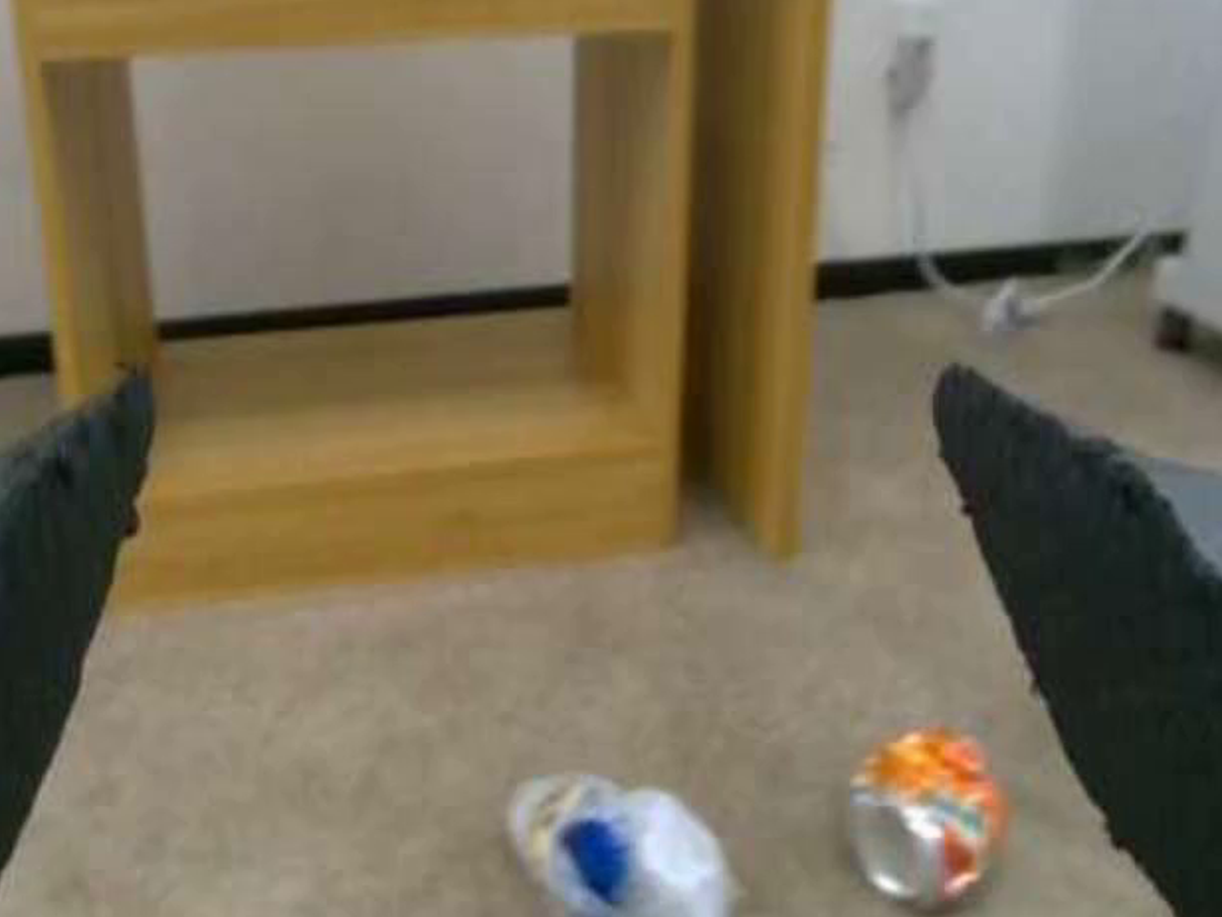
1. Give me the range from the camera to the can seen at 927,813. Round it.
59 centimeters
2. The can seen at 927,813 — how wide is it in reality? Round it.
10 centimeters
